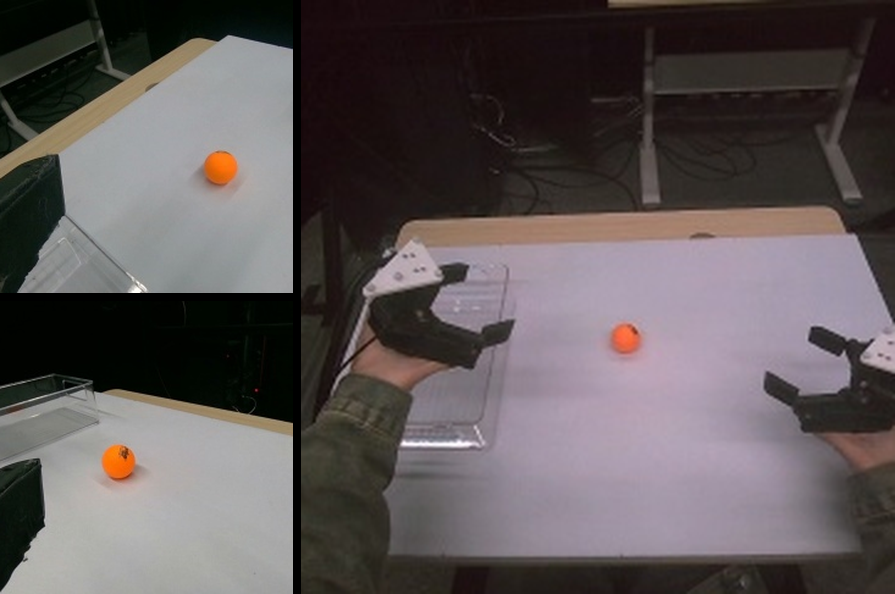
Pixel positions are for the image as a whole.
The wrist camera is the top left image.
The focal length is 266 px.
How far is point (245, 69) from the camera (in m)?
0.53
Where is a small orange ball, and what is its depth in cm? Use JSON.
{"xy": [221, 167], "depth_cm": 31.1}
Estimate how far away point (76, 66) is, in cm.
213.5
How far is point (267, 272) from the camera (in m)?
0.26
